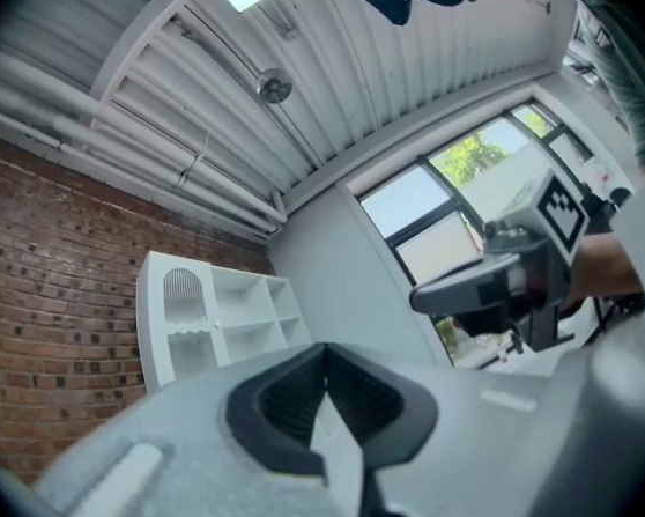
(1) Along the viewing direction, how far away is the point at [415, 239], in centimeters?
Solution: 165 centimeters.
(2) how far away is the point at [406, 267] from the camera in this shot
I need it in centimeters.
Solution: 156 centimeters.
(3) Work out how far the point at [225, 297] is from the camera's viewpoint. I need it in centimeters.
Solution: 104 centimeters.
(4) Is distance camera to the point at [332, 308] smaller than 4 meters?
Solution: Yes.
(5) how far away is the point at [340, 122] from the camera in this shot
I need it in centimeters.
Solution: 133 centimeters.
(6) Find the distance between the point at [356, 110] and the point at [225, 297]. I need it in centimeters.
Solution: 186 centimeters.
